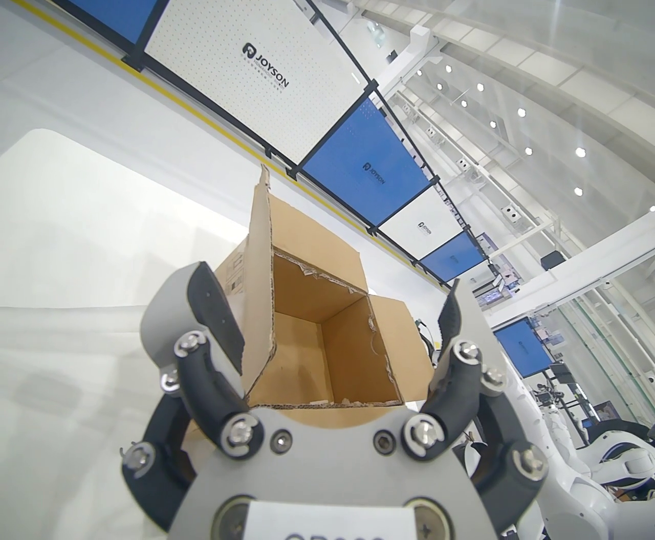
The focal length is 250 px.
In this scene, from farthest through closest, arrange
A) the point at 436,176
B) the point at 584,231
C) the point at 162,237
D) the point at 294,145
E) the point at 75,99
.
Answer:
the point at 584,231, the point at 436,176, the point at 294,145, the point at 75,99, the point at 162,237

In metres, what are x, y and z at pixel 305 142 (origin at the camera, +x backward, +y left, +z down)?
(-2.373, 0.278, -1.253)

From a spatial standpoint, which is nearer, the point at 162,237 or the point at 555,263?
the point at 162,237

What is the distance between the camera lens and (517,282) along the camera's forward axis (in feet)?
20.204

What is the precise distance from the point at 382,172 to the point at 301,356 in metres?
2.748

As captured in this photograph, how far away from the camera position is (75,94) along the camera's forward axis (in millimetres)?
1141

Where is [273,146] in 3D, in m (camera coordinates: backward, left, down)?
(-2.338, 0.587, -1.203)

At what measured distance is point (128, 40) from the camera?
1.519 m

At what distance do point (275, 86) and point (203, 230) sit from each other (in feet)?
6.698

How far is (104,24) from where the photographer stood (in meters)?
1.417

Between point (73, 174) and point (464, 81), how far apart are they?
8.769 m

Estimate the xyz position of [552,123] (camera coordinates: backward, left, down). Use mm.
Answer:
(-5312, -5139, -3464)

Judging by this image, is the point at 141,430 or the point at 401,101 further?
the point at 401,101

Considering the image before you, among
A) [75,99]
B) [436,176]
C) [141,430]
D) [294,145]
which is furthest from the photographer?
[436,176]

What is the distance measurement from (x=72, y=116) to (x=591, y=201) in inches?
356.64

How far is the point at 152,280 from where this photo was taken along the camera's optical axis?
0.380m

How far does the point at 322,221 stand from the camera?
257.8cm

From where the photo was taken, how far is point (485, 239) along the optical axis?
252.92 inches

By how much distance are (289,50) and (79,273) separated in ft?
7.356

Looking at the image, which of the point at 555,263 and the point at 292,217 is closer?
the point at 292,217

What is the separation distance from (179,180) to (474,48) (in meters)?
7.696

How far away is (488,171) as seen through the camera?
22.442 ft

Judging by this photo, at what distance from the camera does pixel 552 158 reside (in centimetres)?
584.4
